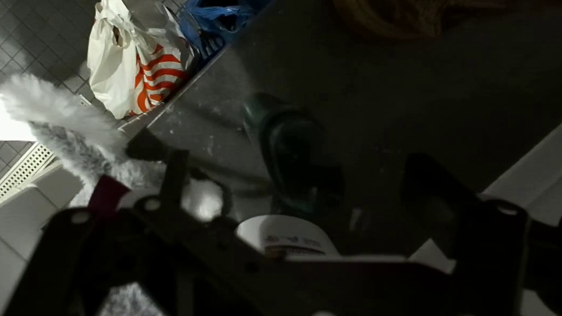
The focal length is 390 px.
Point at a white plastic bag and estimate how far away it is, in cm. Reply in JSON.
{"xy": [141, 55], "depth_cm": 95.0}
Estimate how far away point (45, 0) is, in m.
1.113
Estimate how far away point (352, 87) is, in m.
0.276
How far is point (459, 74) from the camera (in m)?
0.274
